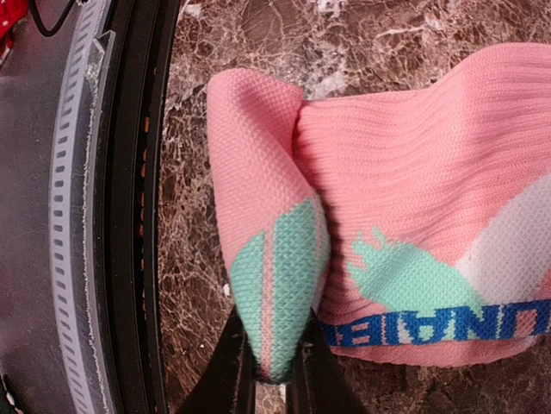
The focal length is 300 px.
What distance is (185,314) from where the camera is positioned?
0.132 meters

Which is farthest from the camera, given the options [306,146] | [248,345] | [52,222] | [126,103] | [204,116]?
[52,222]

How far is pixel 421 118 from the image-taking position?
2.93 inches

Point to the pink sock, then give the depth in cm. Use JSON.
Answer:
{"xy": [413, 172], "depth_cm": 7.2}

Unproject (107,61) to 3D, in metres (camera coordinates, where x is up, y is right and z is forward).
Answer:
(0.097, -0.107, 0.161)

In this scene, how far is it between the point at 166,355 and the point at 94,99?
6.43 inches

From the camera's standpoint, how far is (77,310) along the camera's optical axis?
171mm

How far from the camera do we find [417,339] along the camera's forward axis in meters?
0.073

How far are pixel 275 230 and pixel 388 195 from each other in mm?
33

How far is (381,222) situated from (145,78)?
0.146 meters

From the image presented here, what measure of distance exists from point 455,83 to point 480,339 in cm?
7.1

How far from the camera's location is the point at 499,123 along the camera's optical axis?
6.0 cm

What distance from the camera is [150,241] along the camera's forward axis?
0.141 meters

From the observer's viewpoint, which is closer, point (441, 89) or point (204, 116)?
point (441, 89)

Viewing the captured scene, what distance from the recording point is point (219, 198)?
0.084 metres

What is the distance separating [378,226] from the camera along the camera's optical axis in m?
0.076

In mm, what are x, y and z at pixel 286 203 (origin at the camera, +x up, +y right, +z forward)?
(1, 5, 73)
